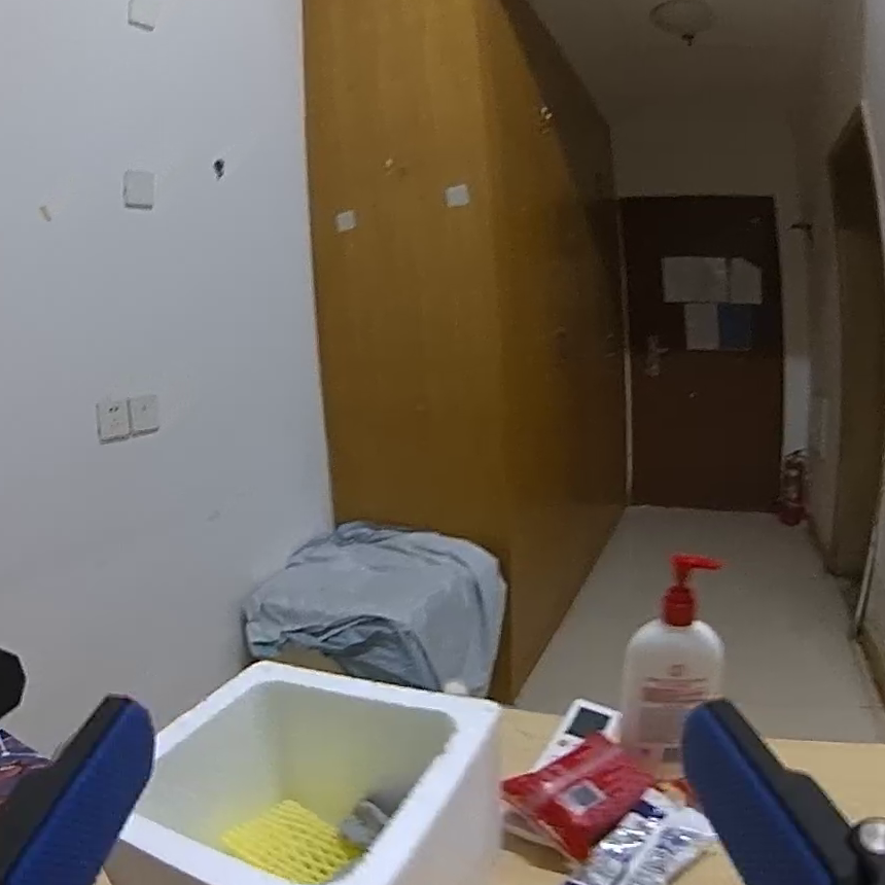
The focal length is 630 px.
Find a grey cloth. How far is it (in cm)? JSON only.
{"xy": [401, 607], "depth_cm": 151.8}
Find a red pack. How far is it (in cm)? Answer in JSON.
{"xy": [578, 798], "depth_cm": 41.7}
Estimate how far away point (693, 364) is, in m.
3.707
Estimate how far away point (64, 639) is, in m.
1.163
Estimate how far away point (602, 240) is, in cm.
310.5
